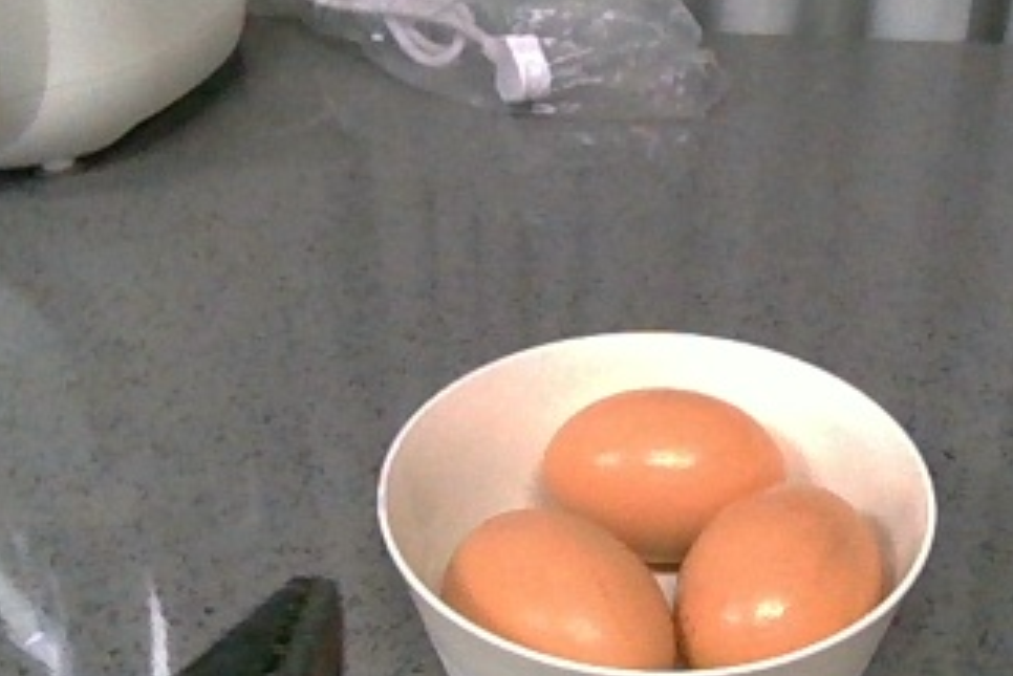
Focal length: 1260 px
### Which image direction, left or right, takes a centred tool away from the egg at [784, 564]?
left

### Suppose a life-size photo of the egg at [784, 564] is scaled to the real-world size of the bowl at [460, 460]. Does it get reduced?
no

